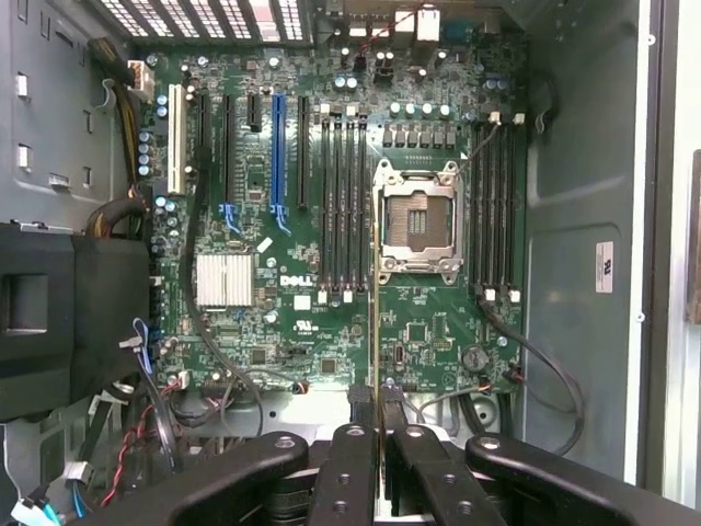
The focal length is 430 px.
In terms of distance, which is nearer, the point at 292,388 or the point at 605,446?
the point at 605,446

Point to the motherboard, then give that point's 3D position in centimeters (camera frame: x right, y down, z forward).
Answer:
[274, 329], at (-6.3, 5.1, 36.3)

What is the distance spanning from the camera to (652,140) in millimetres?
215

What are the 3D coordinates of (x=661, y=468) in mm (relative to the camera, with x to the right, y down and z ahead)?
(155, 100, 212)

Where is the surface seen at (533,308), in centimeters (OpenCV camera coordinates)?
(15.1, 3.3, 35.2)

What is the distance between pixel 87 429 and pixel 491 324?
0.311 m

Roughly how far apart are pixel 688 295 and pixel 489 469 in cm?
18.3

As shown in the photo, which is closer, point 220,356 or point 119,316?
point 119,316

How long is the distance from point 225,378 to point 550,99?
34.4 centimetres

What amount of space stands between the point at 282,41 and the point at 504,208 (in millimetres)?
229

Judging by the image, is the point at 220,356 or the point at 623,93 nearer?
the point at 623,93

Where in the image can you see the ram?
[376, 329]

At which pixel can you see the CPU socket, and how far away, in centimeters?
[418, 226], 36.1 centimeters

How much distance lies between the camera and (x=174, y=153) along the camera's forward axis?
0.346m

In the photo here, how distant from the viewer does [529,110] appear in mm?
360

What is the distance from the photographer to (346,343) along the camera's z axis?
1.197 feet

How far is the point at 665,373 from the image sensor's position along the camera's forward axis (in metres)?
0.211

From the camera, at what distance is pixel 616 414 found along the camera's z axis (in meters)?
0.246

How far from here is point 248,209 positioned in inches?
14.18

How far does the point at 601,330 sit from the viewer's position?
261mm
